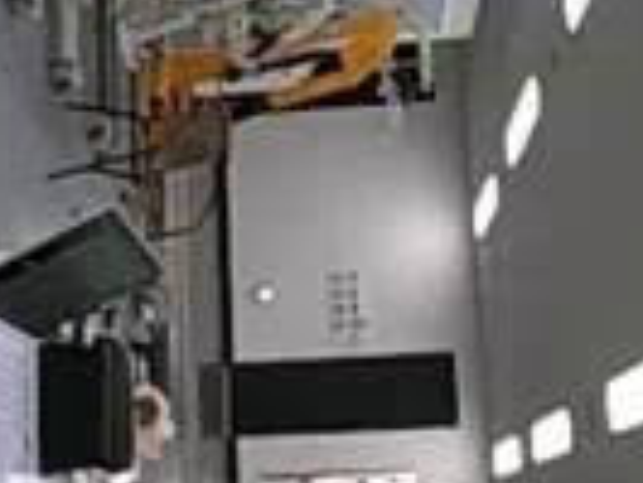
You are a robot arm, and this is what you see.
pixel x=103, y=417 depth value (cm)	151.1
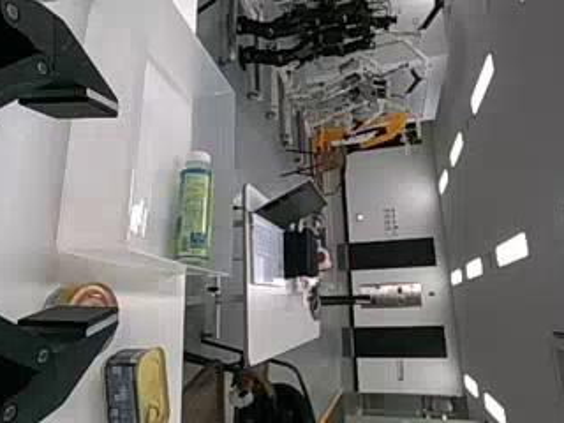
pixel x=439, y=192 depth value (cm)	741.3
